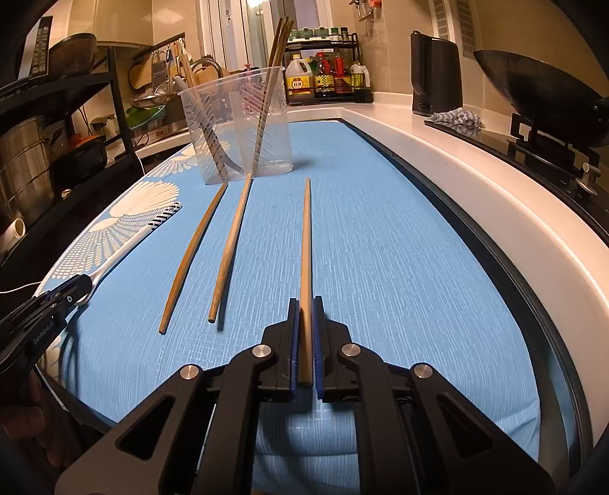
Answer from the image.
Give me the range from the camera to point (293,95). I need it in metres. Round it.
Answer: 0.96 m.
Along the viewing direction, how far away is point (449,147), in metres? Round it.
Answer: 0.21 m.
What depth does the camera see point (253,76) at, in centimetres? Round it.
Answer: 24 cm.
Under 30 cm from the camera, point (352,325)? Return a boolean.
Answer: True
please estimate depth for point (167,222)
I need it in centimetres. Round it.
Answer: 25 cm.
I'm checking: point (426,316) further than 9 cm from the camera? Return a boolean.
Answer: True
